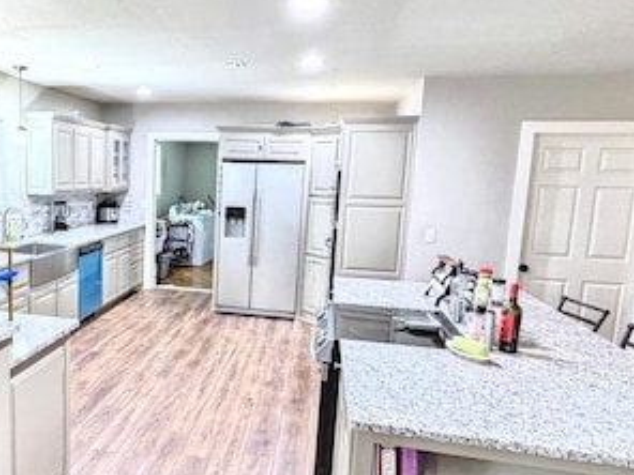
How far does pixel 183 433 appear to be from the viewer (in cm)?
327

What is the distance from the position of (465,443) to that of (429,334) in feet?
3.39

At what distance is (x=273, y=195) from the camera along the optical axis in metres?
6.03

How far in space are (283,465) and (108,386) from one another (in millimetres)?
1499

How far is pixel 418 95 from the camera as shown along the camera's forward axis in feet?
18.2

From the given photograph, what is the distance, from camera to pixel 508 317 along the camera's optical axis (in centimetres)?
246

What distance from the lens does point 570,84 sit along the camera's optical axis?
5018 millimetres

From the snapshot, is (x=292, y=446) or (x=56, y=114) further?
(x=56, y=114)

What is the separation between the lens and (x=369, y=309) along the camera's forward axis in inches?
121

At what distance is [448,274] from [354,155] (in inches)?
102

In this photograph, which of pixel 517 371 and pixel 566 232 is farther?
pixel 566 232

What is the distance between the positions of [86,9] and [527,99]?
3.56m

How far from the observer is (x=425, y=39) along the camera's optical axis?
3.75 meters

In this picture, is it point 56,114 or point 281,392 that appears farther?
point 56,114

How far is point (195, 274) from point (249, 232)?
2.42 metres

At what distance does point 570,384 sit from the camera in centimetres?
216

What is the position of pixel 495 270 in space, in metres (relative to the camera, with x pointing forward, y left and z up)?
(5.22, -1.38, -0.29)

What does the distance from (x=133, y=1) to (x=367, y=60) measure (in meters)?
2.13

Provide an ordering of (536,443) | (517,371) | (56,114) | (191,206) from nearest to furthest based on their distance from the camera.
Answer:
(536,443), (517,371), (56,114), (191,206)

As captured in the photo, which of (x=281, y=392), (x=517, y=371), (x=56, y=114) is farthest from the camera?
(x=56, y=114)

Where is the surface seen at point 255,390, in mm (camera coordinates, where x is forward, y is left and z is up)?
(4103, 477, -1124)

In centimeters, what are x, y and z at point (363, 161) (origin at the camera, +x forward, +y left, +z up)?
(552, -34, 69)

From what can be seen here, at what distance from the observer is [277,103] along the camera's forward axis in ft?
22.4
